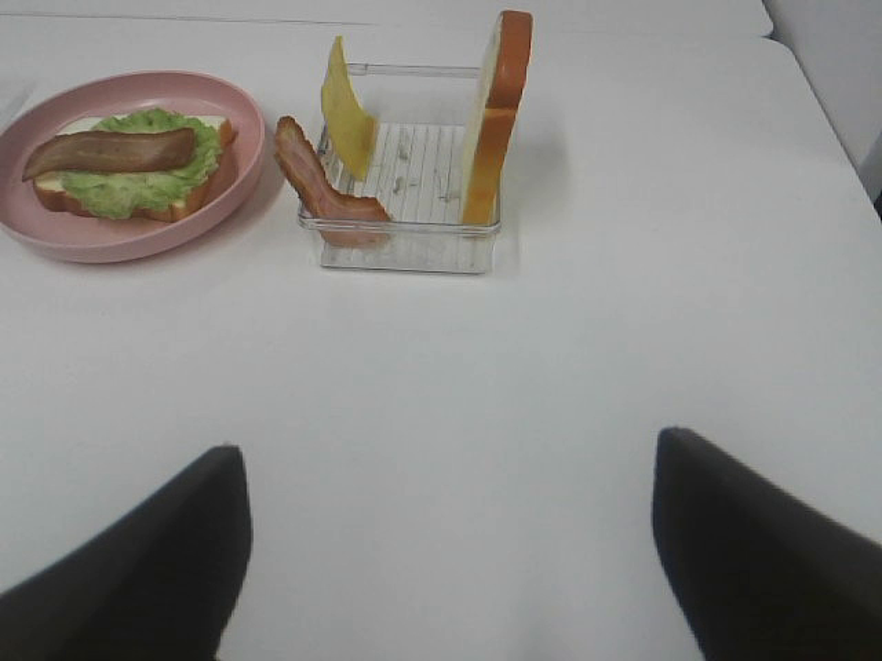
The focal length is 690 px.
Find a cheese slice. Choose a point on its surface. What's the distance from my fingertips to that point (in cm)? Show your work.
Where the fingertips would meet: at (441, 484), depth ≈ 12.0 cm
Cheese slice: at (345, 102), depth ≈ 52.8 cm
Forward = object depth - fingertip depth = 52.8 - 12.0 = 40.8 cm
Right of the fingertips ≈ -7.3 cm
Down from the fingertips ≈ -18.6 cm
Straight-line distance = sqrt(forward^2 + right^2 + down^2) = sqrt(40.8^2 + (-7.3)^2 + (-18.6)^2) = 45.4 cm
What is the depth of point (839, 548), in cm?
7.9
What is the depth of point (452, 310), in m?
0.454
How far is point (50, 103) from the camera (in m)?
0.557
